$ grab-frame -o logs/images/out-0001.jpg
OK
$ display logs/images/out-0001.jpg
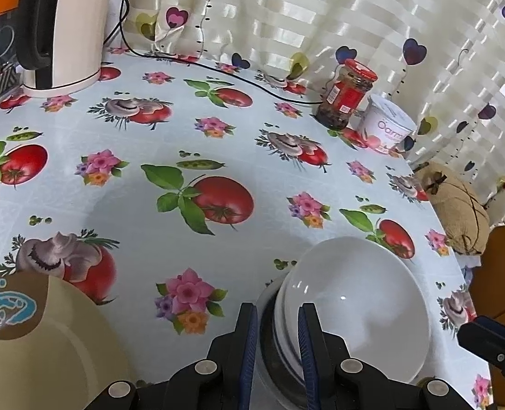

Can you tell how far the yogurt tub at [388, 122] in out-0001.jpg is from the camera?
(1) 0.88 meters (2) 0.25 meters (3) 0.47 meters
3
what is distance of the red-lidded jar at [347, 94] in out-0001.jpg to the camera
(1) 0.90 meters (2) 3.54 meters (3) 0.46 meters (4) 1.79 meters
3
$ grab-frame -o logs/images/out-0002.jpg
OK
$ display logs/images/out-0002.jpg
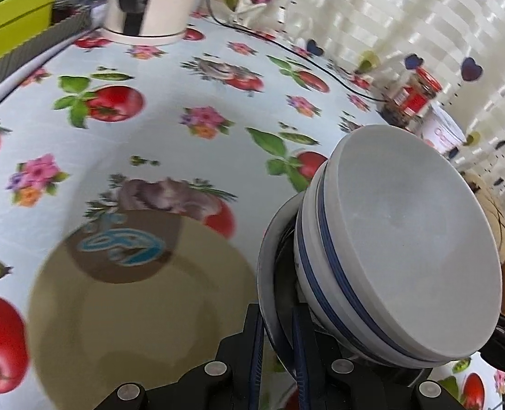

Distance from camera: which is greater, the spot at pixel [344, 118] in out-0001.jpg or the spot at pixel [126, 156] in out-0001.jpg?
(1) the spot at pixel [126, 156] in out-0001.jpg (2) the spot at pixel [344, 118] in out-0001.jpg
2
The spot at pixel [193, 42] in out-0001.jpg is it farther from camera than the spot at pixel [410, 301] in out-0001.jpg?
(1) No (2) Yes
2
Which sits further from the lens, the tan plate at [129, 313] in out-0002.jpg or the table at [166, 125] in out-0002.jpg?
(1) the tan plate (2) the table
2
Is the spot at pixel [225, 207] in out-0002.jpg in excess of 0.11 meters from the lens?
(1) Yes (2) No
1
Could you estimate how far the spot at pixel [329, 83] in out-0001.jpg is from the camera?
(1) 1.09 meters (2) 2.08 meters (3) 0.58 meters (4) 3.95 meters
3
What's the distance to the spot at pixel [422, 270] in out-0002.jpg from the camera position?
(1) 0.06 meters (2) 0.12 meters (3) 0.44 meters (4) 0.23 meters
2
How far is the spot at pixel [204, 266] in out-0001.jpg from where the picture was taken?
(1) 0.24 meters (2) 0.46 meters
1
